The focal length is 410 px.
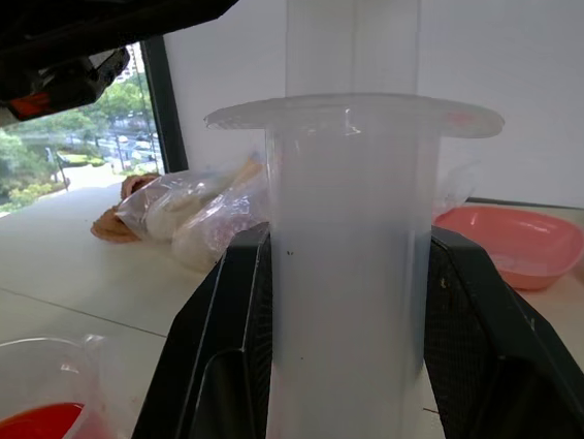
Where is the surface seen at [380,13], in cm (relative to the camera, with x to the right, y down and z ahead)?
(1.7, -4.1, 8.0)

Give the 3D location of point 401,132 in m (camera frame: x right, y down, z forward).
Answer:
(0.020, -0.016, 0.076)

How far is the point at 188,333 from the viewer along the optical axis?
6.3cm

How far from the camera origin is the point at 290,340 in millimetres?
87

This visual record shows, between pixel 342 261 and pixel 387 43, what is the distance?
0.147ft

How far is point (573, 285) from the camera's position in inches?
14.11

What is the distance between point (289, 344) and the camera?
0.087m

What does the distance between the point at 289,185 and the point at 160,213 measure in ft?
1.480

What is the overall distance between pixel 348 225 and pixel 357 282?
0.011 m

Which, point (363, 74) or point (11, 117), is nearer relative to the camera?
point (363, 74)

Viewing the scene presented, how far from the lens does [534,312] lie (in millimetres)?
64

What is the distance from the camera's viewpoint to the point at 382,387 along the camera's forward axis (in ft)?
0.282

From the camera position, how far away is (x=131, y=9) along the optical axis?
77mm

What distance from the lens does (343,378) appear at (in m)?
0.086

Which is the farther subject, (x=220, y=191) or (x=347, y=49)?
(x=220, y=191)

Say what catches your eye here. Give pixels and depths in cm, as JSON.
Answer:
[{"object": "syringe", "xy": [350, 277], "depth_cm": 8.1}]

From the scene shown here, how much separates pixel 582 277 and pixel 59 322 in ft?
1.581

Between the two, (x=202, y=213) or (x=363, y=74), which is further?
(x=202, y=213)
